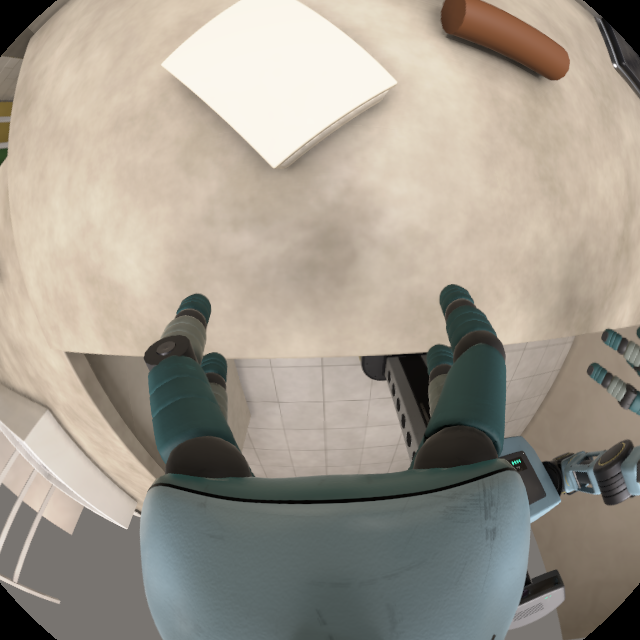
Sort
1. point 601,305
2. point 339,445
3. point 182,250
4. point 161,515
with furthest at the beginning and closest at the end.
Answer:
point 339,445 > point 601,305 > point 182,250 > point 161,515

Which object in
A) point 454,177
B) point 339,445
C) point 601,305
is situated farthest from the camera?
point 339,445

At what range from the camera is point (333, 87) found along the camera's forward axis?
0.406 ft

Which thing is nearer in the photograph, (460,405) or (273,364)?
(460,405)

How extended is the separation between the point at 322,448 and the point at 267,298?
191.6 cm

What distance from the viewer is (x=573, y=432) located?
122.7cm

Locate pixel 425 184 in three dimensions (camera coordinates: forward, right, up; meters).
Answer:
(0.191, 0.096, 0.124)

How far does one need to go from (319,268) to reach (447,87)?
229mm

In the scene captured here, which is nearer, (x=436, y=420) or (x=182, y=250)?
(x=436, y=420)

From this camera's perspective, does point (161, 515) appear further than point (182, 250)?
No

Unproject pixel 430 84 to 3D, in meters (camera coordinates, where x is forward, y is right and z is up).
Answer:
(0.141, 0.102, 0.218)

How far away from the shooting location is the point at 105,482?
53.9 centimetres

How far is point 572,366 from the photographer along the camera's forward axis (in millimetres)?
1377

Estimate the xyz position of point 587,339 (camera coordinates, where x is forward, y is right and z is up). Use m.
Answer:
(1.214, 2.234, -0.163)

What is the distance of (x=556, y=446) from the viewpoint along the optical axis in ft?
4.585

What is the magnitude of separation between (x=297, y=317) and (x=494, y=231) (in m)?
0.231

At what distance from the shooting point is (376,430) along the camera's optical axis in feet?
5.679

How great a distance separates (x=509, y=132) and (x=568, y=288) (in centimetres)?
23.6

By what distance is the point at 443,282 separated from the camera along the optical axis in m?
0.236

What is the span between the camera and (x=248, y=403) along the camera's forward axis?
5.210ft

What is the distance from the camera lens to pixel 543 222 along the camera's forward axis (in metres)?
0.195

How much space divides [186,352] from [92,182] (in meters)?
0.298

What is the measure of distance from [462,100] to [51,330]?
681 millimetres
